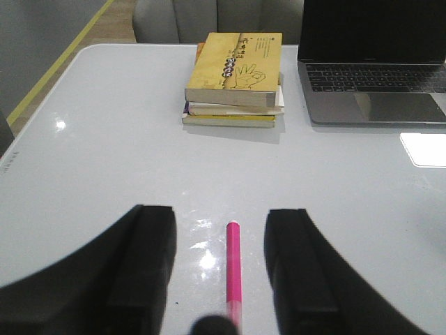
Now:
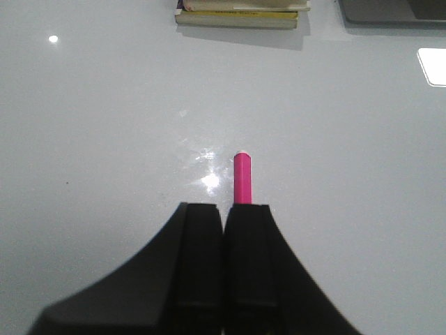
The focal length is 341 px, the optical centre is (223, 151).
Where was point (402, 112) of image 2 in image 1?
[356, 191]
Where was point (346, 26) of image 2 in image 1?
[313, 126]
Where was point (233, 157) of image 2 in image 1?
[226, 225]
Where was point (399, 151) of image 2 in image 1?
[354, 221]
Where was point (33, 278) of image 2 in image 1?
hidden
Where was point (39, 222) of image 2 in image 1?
hidden
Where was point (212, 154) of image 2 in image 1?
[210, 224]
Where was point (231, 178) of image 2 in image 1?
[224, 242]
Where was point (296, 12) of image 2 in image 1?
[273, 116]
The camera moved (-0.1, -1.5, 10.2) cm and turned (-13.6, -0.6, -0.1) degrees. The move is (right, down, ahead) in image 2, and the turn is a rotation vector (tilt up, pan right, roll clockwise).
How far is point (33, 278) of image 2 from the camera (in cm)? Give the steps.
Same point in image 1: hidden, so can't triangulate
Depth by eye ≈ 26.4 cm
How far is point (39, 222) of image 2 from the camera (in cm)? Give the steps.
Same point in image 1: hidden, so can't triangulate
Depth by eye ≈ 29.0 cm
